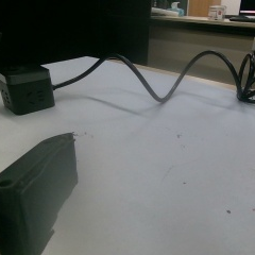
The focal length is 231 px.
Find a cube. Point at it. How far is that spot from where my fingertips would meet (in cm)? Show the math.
Where the fingertips would meet: pixel (177, 144), depth ≈ 11.2 cm
Cube: pixel (24, 88), depth ≈ 31.9 cm
Ahead = object depth - fingertip depth = 31.9 - 11.2 = 20.7 cm
Right of the fingertips ≈ -19.5 cm
Down from the fingertips ≈ -6.3 cm
Distance = sqrt(ahead^2 + right^2 + down^2) = sqrt(20.7^2 + (-19.5)^2 + (-6.3)^2) = 29.1 cm
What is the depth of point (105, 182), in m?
0.215
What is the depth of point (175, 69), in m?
1.693
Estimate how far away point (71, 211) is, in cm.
18.5
